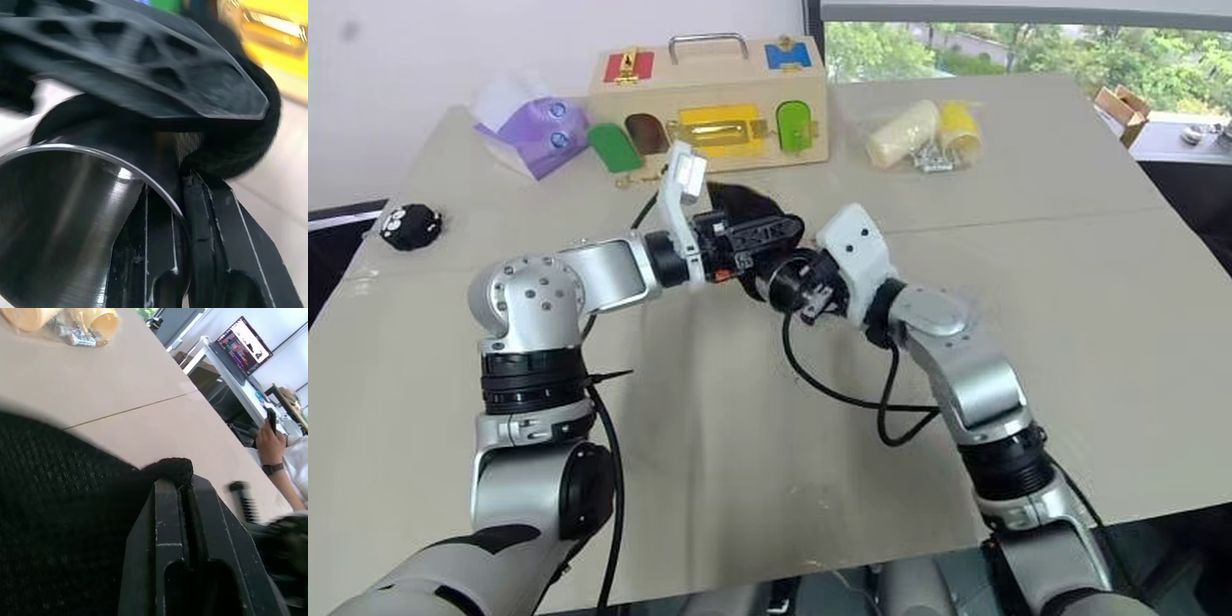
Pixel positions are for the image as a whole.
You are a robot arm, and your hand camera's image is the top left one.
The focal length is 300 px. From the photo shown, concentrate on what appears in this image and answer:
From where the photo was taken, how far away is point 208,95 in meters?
0.072

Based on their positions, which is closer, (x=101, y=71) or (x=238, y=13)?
(x=101, y=71)

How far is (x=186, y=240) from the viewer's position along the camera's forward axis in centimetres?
6.7

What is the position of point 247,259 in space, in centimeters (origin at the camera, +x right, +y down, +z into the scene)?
(1.8, 2.1, 5.9)

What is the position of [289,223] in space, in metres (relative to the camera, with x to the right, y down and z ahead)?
(0.096, 0.048, 0.212)

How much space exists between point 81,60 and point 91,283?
7.6cm

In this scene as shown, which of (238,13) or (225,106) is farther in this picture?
(238,13)

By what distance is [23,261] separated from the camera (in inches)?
3.62

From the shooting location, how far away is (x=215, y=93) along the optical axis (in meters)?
0.073

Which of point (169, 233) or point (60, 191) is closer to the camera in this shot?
point (169, 233)

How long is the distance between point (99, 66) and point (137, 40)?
11 mm

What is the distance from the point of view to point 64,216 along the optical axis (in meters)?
0.115

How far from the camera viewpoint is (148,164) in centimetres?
6.8

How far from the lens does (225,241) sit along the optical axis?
6.2 centimetres

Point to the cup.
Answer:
(59, 225)

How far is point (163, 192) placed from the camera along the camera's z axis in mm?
68

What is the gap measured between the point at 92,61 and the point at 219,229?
47mm

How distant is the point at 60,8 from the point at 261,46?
29.9 cm
